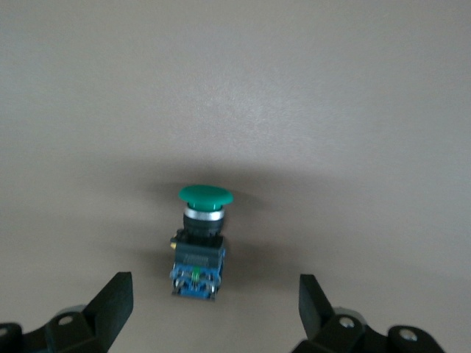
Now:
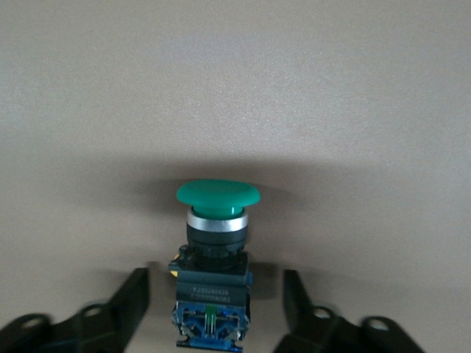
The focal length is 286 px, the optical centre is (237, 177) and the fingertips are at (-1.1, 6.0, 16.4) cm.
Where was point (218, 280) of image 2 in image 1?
[202, 251]
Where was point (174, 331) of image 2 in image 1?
[171, 285]
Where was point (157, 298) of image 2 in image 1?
[159, 263]
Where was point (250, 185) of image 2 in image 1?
[228, 190]
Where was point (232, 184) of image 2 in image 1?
[215, 188]
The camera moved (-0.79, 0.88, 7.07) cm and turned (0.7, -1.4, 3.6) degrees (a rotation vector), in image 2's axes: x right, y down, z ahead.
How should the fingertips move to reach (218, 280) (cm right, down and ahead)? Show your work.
In image 1: (202, 251)
Lens distortion: small
Without the rotation = (202, 251) rotated by (-0.7, 1.4, -3.6) degrees = (214, 256)
Shift in y = 256 - 280 = -24 px
Pixels from centre = 256 - 177 = 79 px
Depth = (focal length * move down - pixels from centre * move ahead) / shift = (286 * 0.88 - 79 * 7.07) / (-24) = (251.68 - 558.53) / (-24) = -306.85 / (-24) = 12.8 cm
Right of the camera = (x - centre x) * depth / focal length = (218 - 237) * 12.8 / 286 = -0.9 cm
Down from the camera = (y - centre y) * depth / focal length = (280 - 177) * 12.8 / 286 = 4.6 cm
Offset = (right, down, depth) - fingertips = (-0.9, 4.6, 12.8) - (-1.1, 6.0, 16.4) = (0.2, -1.4, -3.6) cm
Between the fingers? maybe
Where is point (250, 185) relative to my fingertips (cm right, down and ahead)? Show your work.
In image 1: (228, 190)
Lens distortion: small
Without the rotation = (228, 190) rotated by (-0.7, 1.4, -3.6) degrees = (236, 194)
Shift in x = 236 - 250 = -14 px
Pixels from centre = 236 - 237 = -1 px
Depth = (focal length * move right - pixels from centre * move ahead) / shift = (286 * (-0.79) - (-1) * 7.07) / (-14) = (-225.94 - (-7.07)) / (-14) = -218.87 / (-14) = 15.6 cm
Right of the camera = (x - centre x) * depth / focal length = (250 - 237) * 15.6 / 286 = 0.7 cm
Down from the camera = (y - centre y) * depth / focal length = (185 - 177) * 15.6 / 286 = 0.4 cm
Offset = (right, down, depth) - fingertips = (0.7, 0.4, 15.6) - (-1.1, 6.0, 16.4) = (1.8, -5.6, -0.8) cm
Between the fingers? no
